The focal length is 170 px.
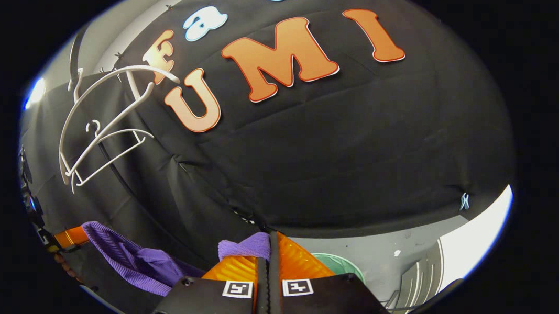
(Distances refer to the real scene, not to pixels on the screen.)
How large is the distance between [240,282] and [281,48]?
2.158ft

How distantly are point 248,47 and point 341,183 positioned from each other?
0.759m

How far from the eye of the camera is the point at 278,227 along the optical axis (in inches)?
43.04

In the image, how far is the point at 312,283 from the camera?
0.202 ft

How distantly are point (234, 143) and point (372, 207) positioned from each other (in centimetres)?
81.2

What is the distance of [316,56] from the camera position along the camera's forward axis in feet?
1.536

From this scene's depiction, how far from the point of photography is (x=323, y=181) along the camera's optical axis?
0.755 m

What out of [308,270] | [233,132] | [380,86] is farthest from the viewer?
[233,132]

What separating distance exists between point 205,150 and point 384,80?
903 mm

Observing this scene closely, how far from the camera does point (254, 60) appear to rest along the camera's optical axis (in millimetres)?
516

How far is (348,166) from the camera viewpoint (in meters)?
0.680

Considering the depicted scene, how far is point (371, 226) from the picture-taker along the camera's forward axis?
85.8 centimetres

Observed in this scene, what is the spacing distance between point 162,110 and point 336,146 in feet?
3.029

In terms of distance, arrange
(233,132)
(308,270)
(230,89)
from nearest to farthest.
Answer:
(308,270) → (230,89) → (233,132)

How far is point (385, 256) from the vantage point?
0.694m

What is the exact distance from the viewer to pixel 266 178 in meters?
0.827

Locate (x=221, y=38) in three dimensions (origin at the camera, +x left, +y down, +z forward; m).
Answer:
(0.215, -0.549, 0.489)

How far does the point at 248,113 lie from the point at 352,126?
409 millimetres

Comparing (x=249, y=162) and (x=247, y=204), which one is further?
(x=247, y=204)

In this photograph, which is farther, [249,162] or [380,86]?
[249,162]

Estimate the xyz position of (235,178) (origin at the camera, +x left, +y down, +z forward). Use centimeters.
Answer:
(24.0, 13.5, 89.0)

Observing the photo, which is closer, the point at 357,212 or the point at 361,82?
the point at 361,82

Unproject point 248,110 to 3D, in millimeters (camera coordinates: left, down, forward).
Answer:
(122, -214, 641)
